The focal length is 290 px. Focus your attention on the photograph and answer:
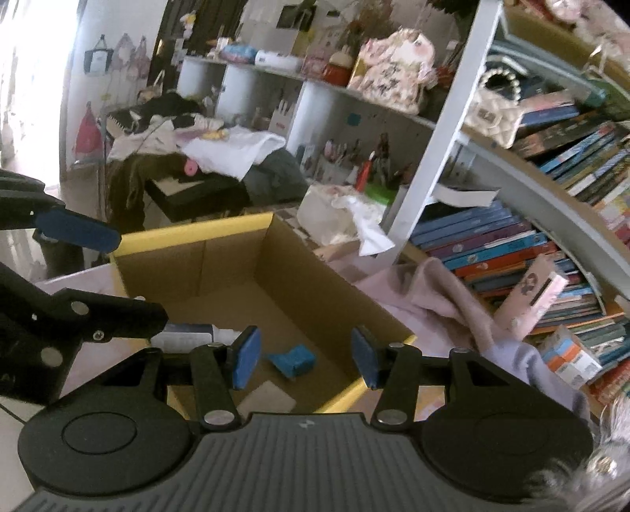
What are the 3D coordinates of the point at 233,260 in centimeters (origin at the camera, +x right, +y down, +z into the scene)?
(-9.5, -0.3, 38.5)

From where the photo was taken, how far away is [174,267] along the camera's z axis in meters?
0.320

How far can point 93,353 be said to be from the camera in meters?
0.255

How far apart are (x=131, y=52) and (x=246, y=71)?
1.580 meters

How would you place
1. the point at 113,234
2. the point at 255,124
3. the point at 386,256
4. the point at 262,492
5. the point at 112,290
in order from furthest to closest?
1. the point at 255,124
2. the point at 386,256
3. the point at 112,290
4. the point at 113,234
5. the point at 262,492

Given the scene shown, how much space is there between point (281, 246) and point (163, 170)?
43.0cm

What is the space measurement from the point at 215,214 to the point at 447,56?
0.634m

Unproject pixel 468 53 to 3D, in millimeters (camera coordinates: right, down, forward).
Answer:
(292, -374, 364)

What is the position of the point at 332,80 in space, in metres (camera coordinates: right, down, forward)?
(0.069, -0.456, 0.633)

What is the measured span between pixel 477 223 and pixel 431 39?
508 millimetres

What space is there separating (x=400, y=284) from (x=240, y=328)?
0.925 ft

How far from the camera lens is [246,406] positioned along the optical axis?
254 mm

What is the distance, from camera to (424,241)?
62.1 cm

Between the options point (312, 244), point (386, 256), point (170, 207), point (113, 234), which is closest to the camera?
point (113, 234)

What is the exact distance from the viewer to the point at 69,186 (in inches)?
64.56

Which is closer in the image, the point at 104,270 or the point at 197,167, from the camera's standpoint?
the point at 104,270

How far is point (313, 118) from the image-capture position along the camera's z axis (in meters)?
0.791

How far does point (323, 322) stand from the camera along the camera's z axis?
1.128 ft

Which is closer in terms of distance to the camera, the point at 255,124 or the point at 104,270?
the point at 104,270

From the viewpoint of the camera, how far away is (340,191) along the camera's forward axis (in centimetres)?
48.4

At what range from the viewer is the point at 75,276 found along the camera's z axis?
322 mm

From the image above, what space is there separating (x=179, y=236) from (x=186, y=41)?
1.870 meters

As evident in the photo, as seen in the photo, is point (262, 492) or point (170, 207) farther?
point (170, 207)
